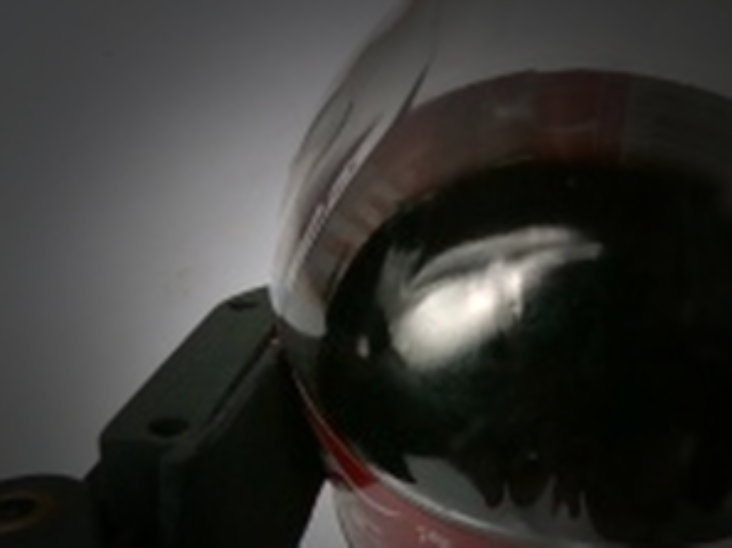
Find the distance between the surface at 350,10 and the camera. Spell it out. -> thirty-five centimetres
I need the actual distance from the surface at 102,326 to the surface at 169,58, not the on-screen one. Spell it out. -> twelve centimetres
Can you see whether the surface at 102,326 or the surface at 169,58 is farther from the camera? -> the surface at 169,58
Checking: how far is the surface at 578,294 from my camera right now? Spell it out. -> seven centimetres
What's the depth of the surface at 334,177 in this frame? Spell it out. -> eight centimetres
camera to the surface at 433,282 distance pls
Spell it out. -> seven centimetres
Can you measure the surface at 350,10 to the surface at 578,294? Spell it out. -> thirty centimetres
